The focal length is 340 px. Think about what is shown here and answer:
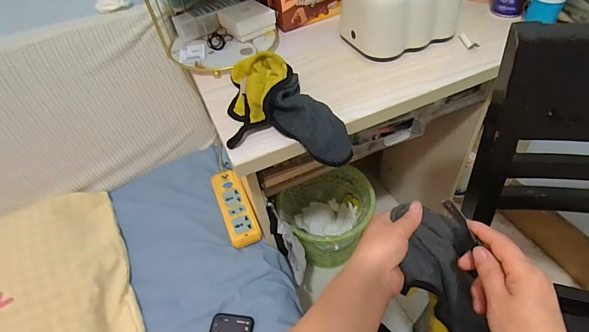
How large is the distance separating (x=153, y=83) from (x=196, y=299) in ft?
1.375

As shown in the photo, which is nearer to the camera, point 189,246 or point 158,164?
point 189,246

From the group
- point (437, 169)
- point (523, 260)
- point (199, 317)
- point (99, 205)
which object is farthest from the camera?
point (437, 169)

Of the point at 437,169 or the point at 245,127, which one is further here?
the point at 437,169

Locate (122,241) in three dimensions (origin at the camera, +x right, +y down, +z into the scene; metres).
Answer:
(-0.337, 0.148, 0.700)

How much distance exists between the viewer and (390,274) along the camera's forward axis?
352 mm

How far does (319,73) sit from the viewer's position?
1.792 ft

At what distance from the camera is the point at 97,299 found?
2.015 ft

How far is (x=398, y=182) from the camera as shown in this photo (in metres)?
1.182

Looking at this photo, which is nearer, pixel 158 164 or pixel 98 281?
pixel 98 281

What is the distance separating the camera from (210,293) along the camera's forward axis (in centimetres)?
62.6

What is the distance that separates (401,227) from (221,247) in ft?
1.328

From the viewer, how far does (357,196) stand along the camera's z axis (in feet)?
3.538

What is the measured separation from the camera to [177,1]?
642 millimetres

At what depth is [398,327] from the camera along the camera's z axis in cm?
98.9

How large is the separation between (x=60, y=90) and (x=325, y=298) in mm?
624

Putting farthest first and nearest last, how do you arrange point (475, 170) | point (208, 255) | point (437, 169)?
point (437, 169), point (208, 255), point (475, 170)

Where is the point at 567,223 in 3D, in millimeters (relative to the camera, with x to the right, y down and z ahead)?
(788, 164, 947)

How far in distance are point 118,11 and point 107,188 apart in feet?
1.192

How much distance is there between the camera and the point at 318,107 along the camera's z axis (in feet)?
1.512

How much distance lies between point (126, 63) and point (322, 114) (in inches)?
16.73

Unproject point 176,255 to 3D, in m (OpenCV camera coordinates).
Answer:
(-0.227, 0.172, 0.683)

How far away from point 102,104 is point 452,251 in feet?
2.160
